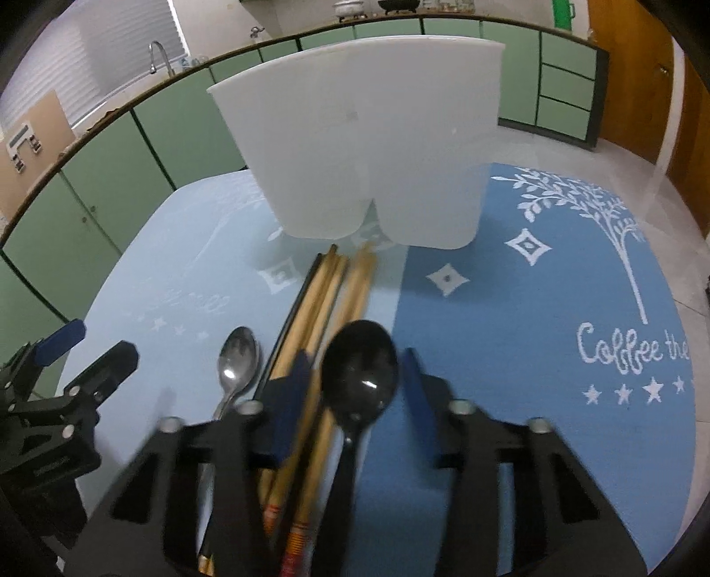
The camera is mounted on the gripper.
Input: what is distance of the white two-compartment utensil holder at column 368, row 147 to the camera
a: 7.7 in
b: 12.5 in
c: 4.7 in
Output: c
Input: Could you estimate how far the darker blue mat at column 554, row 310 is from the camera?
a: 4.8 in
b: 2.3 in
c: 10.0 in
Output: a
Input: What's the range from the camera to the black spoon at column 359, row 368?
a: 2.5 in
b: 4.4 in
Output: b
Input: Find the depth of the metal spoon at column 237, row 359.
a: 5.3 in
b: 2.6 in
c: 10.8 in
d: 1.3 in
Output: a
